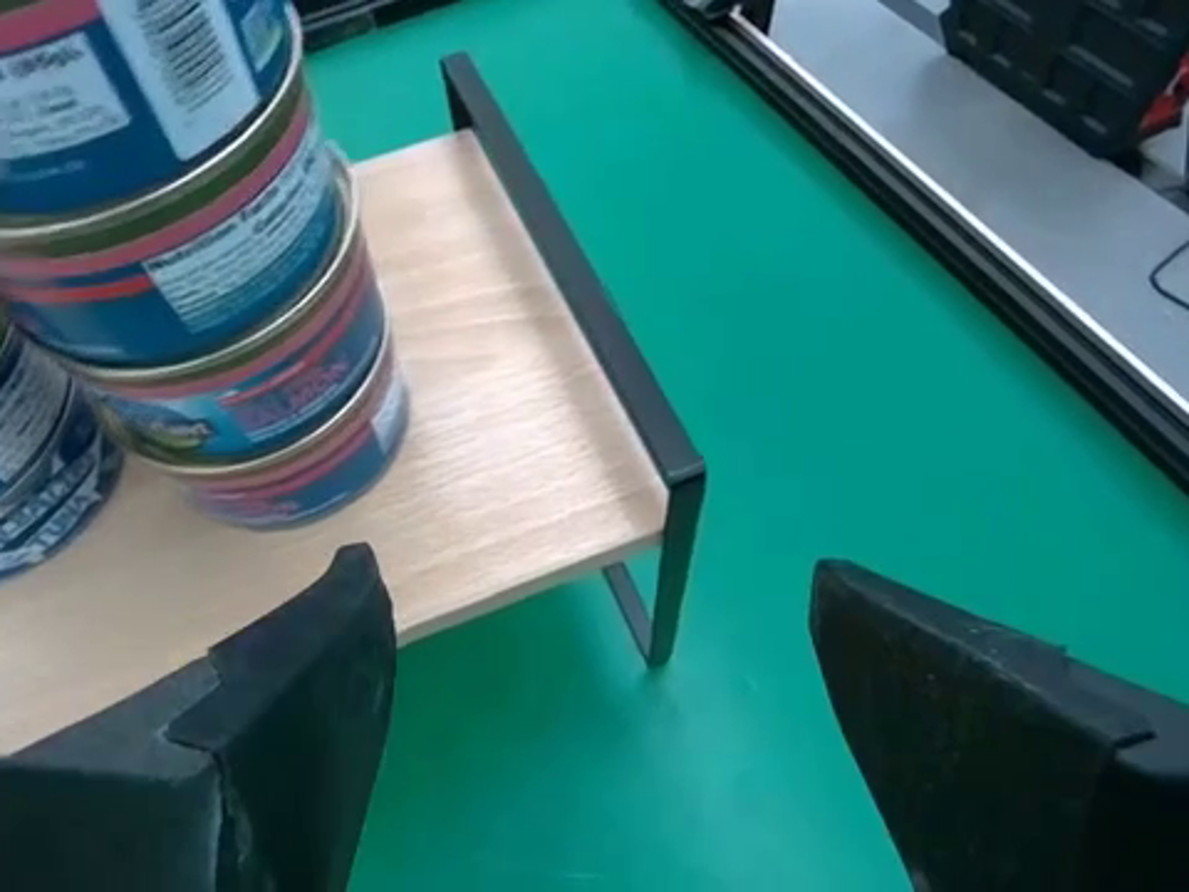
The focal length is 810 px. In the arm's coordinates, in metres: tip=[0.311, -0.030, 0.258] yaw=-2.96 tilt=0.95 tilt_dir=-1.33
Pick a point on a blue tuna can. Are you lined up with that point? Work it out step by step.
Blue tuna can: at (33, 521)
Where the gripper would land if lowered straight down: (620, 853)
Gap right in the picture ≈ -0.167 m
Gap up in the picture ≈ 0.066 m
Picture right, in the arm's axes = (cos(yaw), sin(yaw)) = (cos(-2.96), sin(-2.96)) = (-0.984, -0.181)
Picture up, in the arm's axes = (-sin(yaw), cos(yaw)) = (0.181, -0.984)
Move = gap right * picture right + gap up * picture up = -0.167 * (-0.984, -0.181) + 0.066 * (0.181, -0.984) = (0.176, -0.035) m
Goal = tip + move = (0.311, -0.030) + (0.176, -0.035) = (0.487, -0.065) m
Distance to move = sqrt(0.176^2 + (-0.035)^2) = 0.179 m
Lined up (within 0.02 m)? 0.179 >= 0.02, so no
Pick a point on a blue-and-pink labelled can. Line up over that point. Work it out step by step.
Blue-and-pink labelled can: at (281, 491)
Where the gripper would land if lowered straight down: (620, 853)
Gap right in the picture ≈ -0.092 m
Gap up in the picture ≈ 0.071 m
Picture right, in the arm's axes = (cos(yaw), sin(yaw)) = (cos(-2.96), sin(-2.96)) = (-0.984, -0.181)
Picture up, in the arm's axes = (-sin(yaw), cos(yaw)) = (0.181, -0.984)
Move = gap right * picture right + gap up * picture up = -0.092 * (-0.984, -0.181) + 0.071 * (0.181, -0.984) = (0.103, -0.053) m
Goal = tip + move = (0.311, -0.030) + (0.103, -0.053) = (0.414, -0.083) m
Distance to move = sqrt(0.103^2 + (-0.053)^2) = 0.116 m
Lined up before the move (within 0.02 m)? 0.116 >= 0.02, so no
